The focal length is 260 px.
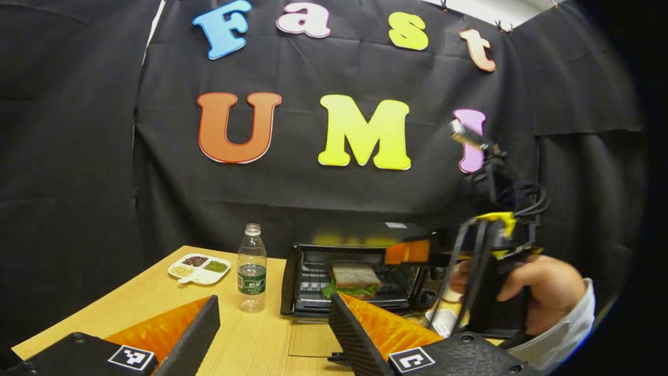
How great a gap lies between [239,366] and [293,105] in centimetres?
84.1

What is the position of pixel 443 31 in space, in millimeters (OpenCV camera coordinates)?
(565, -807, 881)

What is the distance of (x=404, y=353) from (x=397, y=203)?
82.3 centimetres

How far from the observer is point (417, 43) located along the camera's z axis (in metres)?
0.876

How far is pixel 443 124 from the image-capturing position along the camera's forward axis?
89.3 cm

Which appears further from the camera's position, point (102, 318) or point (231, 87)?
point (231, 87)

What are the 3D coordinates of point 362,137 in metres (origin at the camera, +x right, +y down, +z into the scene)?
(0.105, -0.197, 0.858)

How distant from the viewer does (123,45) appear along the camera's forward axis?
0.515 meters

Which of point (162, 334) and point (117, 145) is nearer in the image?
point (162, 334)

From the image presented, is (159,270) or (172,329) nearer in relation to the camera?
(172,329)

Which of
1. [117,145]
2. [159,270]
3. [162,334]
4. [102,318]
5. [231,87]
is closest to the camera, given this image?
[162,334]

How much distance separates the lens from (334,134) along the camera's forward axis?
2.770 ft

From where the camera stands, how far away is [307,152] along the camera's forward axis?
832 millimetres

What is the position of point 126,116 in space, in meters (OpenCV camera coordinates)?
(-0.698, -0.296, 0.617)

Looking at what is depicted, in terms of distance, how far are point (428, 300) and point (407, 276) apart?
8.3cm

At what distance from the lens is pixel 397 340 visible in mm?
89

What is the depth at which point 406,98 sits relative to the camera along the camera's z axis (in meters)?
0.890

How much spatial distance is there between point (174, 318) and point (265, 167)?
0.751 metres

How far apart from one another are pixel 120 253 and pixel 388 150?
40.83 inches

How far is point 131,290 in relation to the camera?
1.206 ft

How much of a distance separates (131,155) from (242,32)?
67.9cm

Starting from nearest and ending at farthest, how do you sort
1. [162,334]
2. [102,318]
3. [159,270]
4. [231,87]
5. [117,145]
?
[162,334] < [102,318] < [159,270] < [117,145] < [231,87]

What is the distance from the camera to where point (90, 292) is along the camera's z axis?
45.2 centimetres
